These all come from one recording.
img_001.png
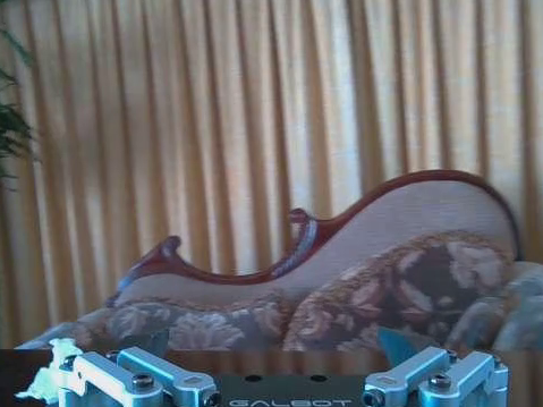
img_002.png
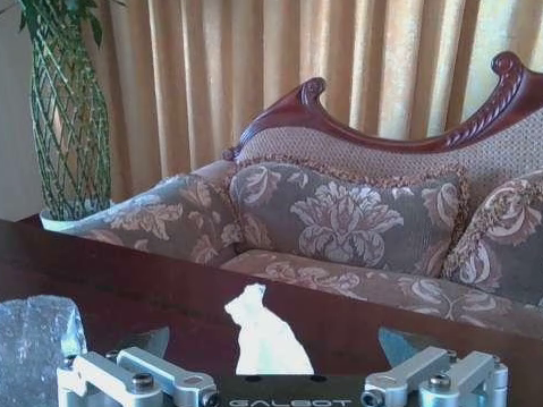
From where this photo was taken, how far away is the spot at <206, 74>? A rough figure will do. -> 7 feet
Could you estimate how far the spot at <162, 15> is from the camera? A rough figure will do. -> 7 feet
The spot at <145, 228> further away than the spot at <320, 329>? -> yes
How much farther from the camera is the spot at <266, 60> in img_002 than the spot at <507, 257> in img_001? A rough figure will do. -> 2 feet
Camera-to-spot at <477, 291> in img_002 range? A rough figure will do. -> 4 feet
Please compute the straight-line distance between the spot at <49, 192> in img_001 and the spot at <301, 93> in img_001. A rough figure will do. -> 5 feet
